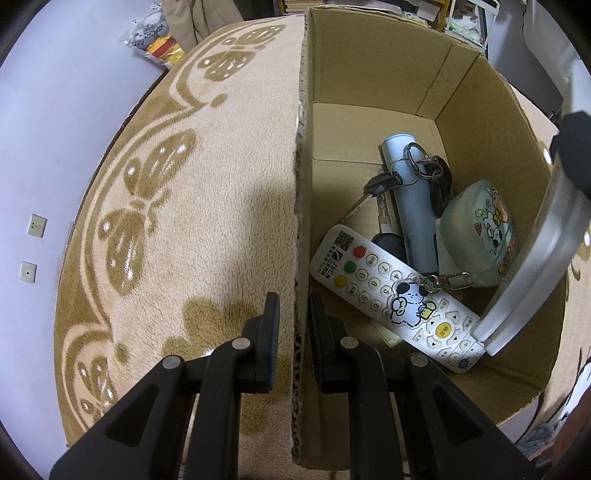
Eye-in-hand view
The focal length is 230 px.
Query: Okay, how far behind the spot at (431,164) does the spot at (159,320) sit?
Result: 3.1 cm
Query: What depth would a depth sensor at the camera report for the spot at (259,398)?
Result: 15.0 cm
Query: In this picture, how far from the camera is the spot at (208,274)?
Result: 17.6 cm
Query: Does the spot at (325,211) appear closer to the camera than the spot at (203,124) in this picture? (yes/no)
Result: yes
